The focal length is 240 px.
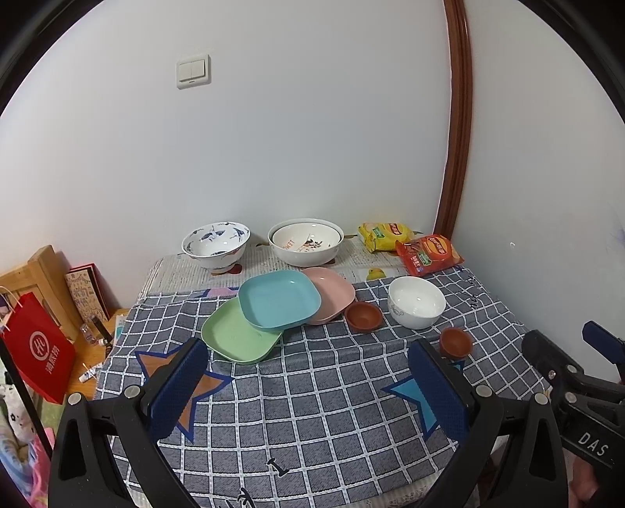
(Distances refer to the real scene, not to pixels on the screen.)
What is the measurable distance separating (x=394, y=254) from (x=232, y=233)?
1.538 ft

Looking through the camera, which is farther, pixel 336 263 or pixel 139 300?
pixel 336 263

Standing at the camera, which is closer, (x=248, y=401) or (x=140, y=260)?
(x=248, y=401)

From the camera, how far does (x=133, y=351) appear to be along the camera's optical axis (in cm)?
34.6

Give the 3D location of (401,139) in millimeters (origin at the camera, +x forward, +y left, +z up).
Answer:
(622, -287, 410)

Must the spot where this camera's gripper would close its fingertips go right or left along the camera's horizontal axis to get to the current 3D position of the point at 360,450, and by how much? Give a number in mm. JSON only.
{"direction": "right", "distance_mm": 70}

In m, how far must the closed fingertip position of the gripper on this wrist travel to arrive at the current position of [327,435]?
0.244

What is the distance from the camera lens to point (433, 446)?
0.246 m

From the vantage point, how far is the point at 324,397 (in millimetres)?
329

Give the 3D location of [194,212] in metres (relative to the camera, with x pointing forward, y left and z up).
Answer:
(0.619, 0.327, 0.169)

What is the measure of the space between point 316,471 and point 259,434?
9.5 centimetres

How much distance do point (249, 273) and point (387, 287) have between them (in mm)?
337

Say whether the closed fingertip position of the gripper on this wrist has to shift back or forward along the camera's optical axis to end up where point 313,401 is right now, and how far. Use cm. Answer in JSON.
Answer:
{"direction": "forward", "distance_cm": 19.4}

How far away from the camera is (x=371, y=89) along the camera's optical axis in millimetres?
517

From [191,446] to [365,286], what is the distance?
0.475 metres

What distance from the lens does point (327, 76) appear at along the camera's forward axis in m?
0.479

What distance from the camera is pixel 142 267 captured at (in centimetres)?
66.0

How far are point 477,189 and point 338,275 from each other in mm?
576

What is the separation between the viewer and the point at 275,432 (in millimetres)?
279

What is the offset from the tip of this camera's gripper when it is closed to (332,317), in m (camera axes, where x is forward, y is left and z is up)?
(0.307, -0.043, -0.049)

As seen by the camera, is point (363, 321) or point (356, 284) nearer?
point (363, 321)

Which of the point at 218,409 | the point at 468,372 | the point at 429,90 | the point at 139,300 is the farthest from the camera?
the point at 429,90

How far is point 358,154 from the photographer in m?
0.630

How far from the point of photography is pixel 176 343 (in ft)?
1.244

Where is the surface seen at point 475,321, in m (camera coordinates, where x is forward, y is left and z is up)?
(0.441, -0.377, -0.112)

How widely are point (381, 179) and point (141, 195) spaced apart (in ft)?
2.390

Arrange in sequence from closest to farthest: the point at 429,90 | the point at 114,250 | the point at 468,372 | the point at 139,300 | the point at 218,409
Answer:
the point at 218,409 → the point at 468,372 → the point at 139,300 → the point at 429,90 → the point at 114,250
